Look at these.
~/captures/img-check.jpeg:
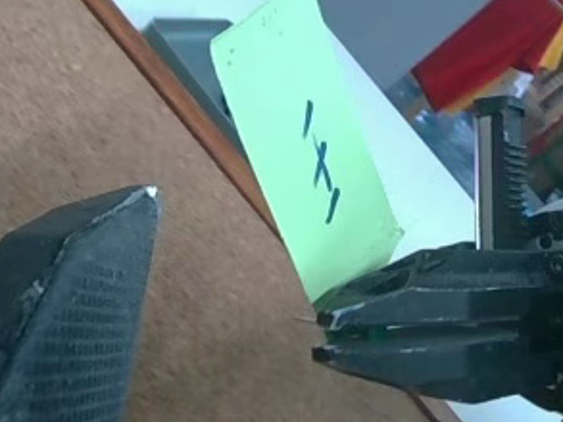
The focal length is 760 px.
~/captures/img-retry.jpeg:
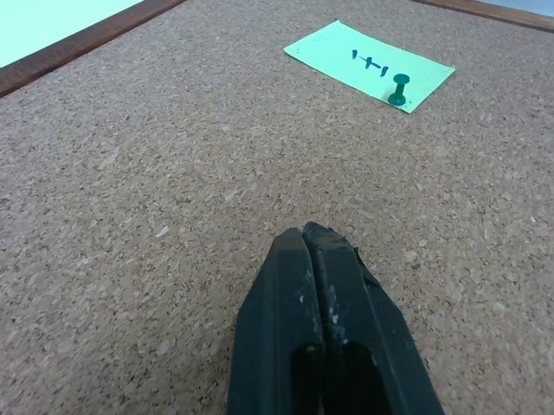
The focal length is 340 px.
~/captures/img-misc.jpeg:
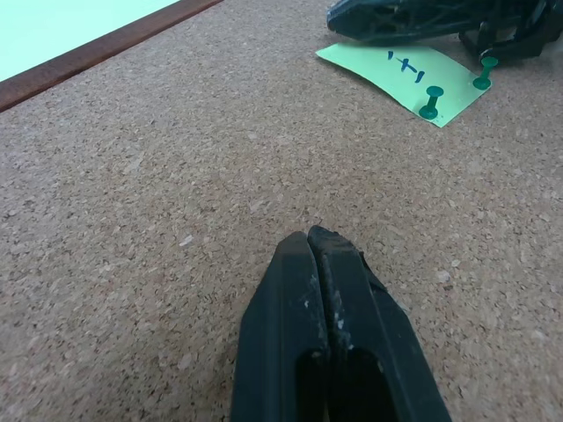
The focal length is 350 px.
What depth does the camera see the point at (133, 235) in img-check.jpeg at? 3.8 inches from the camera.
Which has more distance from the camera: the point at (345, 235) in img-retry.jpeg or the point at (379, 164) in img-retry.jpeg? I'd go with the point at (379, 164) in img-retry.jpeg.
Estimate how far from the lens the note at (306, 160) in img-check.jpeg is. The camera is 6.4 inches from the note at (306, 160) in img-check.jpeg.
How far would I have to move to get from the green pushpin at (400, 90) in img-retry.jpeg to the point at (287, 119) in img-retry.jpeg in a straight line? My estimate is 2.0 inches.
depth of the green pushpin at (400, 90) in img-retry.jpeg It's 5.8 inches away.
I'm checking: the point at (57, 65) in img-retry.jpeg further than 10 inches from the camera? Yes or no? no
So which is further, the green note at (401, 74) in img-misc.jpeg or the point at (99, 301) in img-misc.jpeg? That would be the green note at (401, 74) in img-misc.jpeg.
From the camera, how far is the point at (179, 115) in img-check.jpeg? The camera is 12.5 inches from the point at (179, 115) in img-check.jpeg.
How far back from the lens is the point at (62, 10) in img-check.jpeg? Its depth is about 11.9 inches.
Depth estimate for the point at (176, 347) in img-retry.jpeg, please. The depth is 3.4 inches.
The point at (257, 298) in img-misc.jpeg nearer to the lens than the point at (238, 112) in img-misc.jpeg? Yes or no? yes
